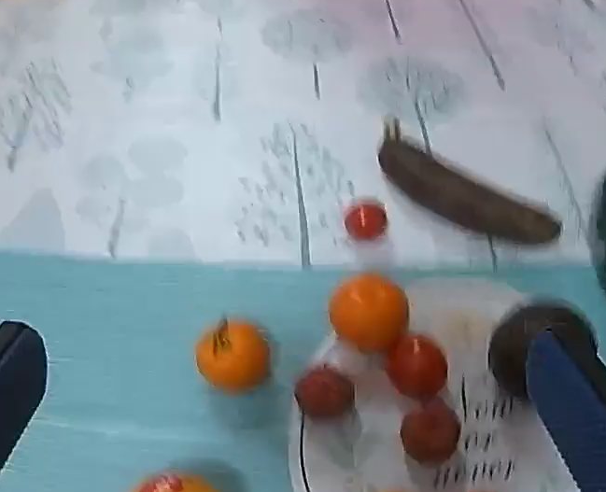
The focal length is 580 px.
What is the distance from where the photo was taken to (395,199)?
0.393 metres

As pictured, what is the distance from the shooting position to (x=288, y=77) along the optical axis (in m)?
0.473

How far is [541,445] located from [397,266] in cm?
14.4

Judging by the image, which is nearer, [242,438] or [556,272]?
[242,438]

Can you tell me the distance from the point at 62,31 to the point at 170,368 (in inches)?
15.46

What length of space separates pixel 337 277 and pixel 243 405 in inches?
3.92

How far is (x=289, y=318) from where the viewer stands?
0.337 m

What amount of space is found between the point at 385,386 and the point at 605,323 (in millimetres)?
152

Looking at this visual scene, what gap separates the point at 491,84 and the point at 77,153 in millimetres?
353

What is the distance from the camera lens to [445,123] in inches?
17.30

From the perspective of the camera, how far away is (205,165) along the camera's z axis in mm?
410

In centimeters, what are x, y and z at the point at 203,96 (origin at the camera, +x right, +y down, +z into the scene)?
(-8.2, -12.2, 45.6)

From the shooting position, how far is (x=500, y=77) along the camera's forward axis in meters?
0.479

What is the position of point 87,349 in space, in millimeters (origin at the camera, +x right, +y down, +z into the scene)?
(-126, 64, 320)

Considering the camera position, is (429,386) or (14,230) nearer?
(429,386)

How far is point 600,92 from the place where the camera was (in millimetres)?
469

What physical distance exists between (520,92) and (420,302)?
0.240 metres

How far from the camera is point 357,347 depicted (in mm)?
317

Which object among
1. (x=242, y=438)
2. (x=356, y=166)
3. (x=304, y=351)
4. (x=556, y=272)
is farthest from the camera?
(x=356, y=166)

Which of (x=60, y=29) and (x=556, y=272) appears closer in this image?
(x=556, y=272)

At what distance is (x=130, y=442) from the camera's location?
28.8cm

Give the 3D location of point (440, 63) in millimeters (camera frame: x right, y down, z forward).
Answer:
(125, -162, 489)

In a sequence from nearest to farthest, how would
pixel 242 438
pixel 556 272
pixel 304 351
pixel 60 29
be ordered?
pixel 242 438
pixel 304 351
pixel 556 272
pixel 60 29
